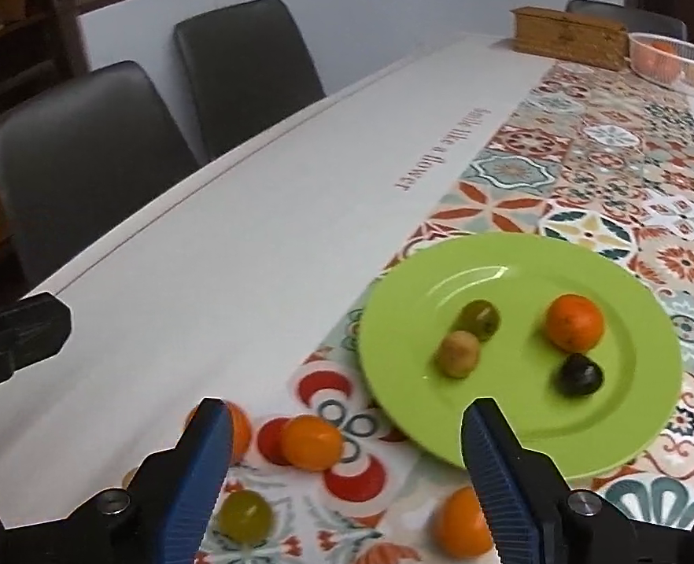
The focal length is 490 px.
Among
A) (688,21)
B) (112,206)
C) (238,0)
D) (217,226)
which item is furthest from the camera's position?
(688,21)

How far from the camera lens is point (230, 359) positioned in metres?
0.33

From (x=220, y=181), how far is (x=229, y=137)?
580 mm

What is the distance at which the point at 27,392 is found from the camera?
0.31m

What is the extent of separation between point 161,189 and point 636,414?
871 millimetres

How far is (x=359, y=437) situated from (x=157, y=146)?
785 mm

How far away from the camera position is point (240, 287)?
39.3cm

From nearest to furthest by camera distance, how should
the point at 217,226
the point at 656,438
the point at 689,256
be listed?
the point at 656,438
the point at 689,256
the point at 217,226

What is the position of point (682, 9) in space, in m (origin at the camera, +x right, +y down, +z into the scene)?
(1.558, -1.259, 1.585)

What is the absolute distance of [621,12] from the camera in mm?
1006

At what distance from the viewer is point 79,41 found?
31.67 inches

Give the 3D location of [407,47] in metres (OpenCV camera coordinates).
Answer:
(0.248, -0.966, 1.830)

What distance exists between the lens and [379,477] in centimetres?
25.2

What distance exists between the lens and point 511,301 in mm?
339

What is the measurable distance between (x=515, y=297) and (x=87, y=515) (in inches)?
12.67

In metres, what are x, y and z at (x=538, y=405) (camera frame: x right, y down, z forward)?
(0.115, 0.074, 0.270)

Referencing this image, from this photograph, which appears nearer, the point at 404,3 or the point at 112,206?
the point at 112,206

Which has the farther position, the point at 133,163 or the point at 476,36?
the point at 476,36

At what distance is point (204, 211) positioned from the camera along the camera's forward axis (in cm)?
49.5

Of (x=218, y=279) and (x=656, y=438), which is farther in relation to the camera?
(x=218, y=279)

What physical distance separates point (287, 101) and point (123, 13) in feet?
1.58

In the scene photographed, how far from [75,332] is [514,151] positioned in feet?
1.68

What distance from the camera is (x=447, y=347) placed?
0.29 meters
